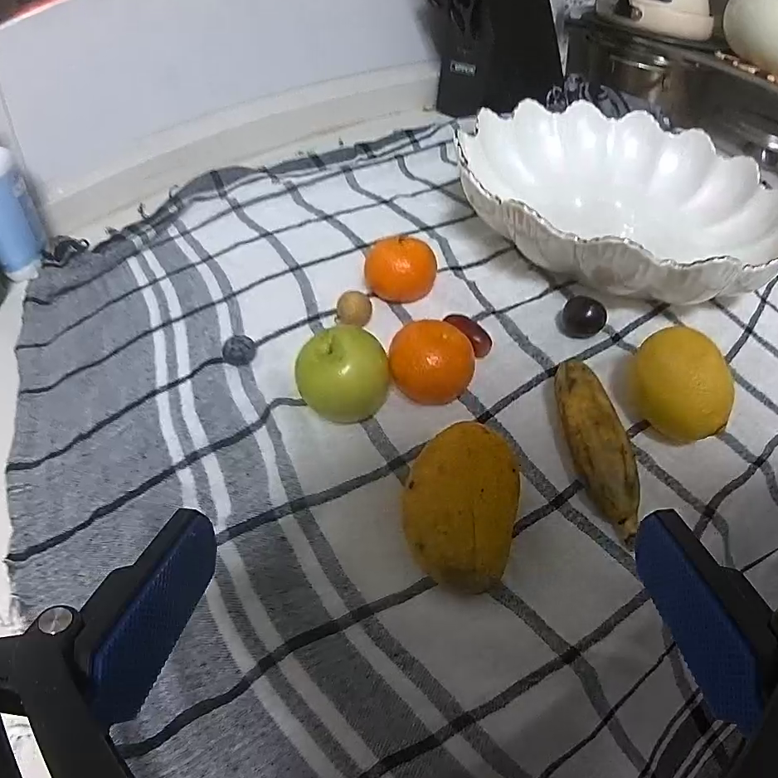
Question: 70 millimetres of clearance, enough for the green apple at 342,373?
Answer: yes

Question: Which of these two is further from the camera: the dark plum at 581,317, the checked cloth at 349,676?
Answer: dark plum

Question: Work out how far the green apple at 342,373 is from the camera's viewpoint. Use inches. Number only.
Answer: 9.7

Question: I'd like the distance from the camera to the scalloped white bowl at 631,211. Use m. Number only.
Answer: 0.426

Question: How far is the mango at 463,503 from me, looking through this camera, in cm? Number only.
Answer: 20.2

